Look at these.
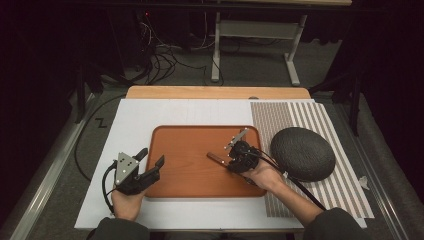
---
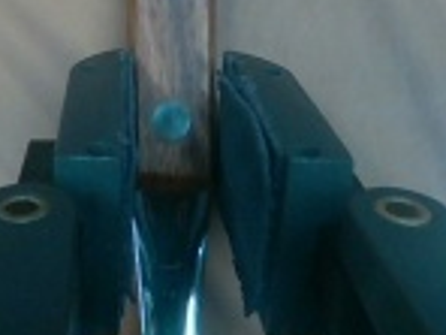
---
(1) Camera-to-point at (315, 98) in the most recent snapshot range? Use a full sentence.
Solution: The camera depth at the point at (315, 98) in the most recent snapshot is 11.4 cm.
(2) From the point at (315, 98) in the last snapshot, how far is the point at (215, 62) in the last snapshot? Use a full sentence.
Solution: The segment joining the point at (315, 98) in the last snapshot and the point at (215, 62) in the last snapshot has a length of 2.3 cm.
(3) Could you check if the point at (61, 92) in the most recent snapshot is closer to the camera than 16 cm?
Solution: Yes
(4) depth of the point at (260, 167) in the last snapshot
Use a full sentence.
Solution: Seen from the camera, the point at (260, 167) in the last snapshot lies at a depth of 8.2 cm.
